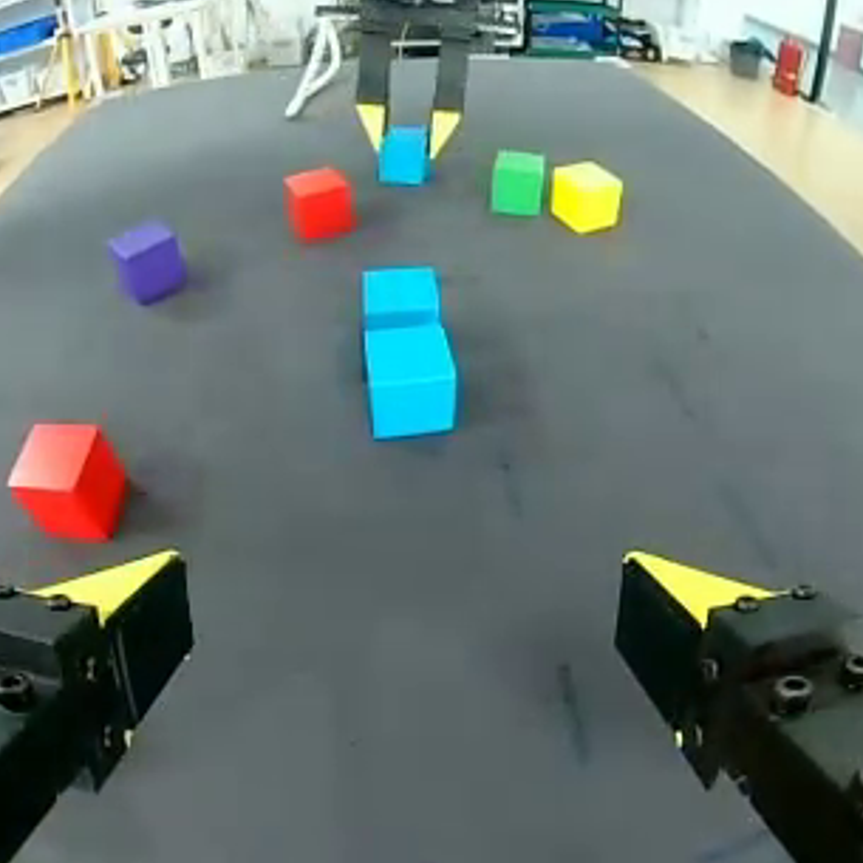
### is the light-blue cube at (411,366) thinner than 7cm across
yes

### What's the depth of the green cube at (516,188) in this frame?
35.0cm

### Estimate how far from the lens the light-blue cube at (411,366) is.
21.3cm

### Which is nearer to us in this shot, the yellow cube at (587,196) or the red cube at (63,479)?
the red cube

